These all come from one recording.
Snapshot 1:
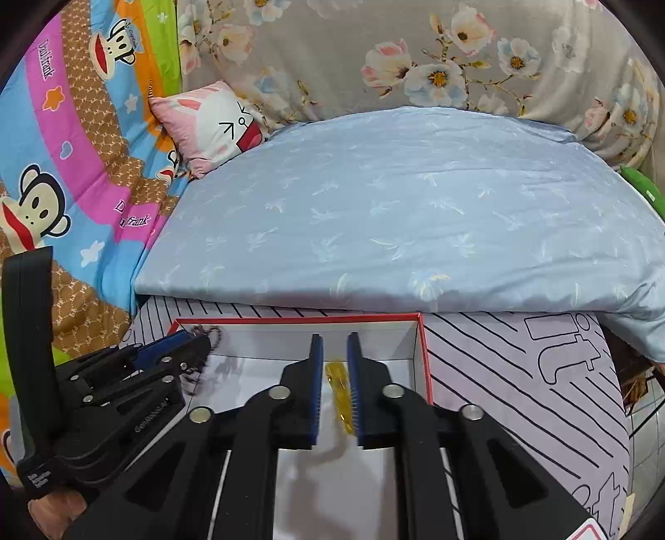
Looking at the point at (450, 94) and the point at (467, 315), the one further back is the point at (450, 94).
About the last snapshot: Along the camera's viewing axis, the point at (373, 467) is 155 millimeters out.
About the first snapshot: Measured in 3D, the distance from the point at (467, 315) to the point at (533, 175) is 385 millimeters.
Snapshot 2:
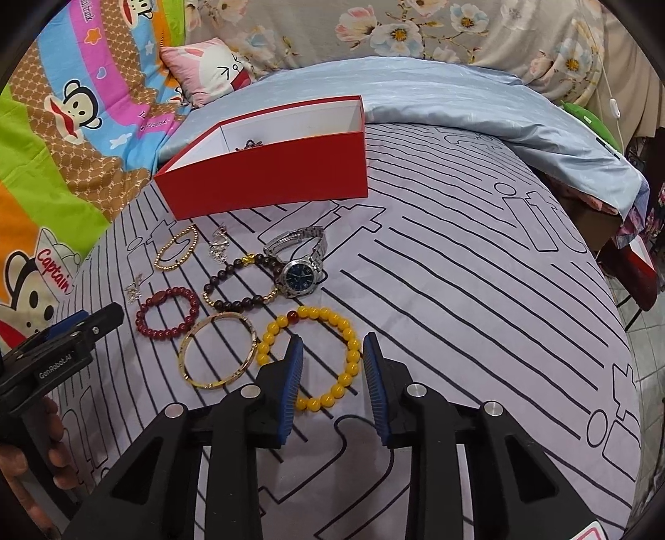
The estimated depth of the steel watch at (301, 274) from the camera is 171 millimeters.
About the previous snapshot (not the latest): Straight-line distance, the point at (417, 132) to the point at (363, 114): 279 millimeters.
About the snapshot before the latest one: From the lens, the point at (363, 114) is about 778 millimeters away.
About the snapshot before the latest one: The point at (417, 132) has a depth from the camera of 606 millimeters.
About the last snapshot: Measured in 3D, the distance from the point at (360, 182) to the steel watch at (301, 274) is 107 millimeters.
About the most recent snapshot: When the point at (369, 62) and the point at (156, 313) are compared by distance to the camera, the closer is the point at (156, 313).
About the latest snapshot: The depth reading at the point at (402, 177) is 248 millimeters.
